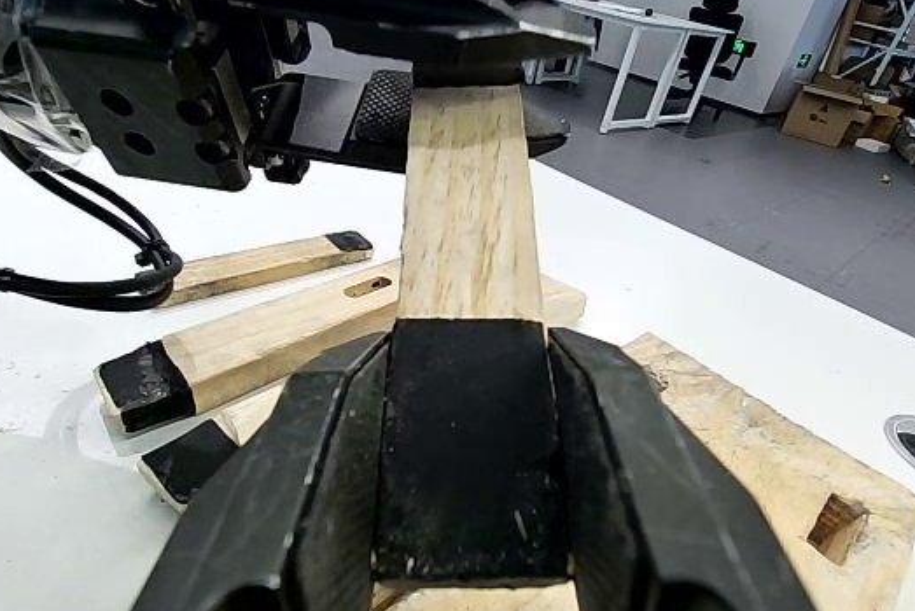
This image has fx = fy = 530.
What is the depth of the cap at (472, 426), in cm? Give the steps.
True span ≈ 4.3 cm
Endpoints: (472, 319), (472, 585)
Span in the image = 585 - 319 = 266 px
Depth = focal length · true span / span in the image = 530 · 4.3 / 266 = 8.6 cm
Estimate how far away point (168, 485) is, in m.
0.183
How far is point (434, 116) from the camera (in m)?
0.122
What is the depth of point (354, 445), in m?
0.069
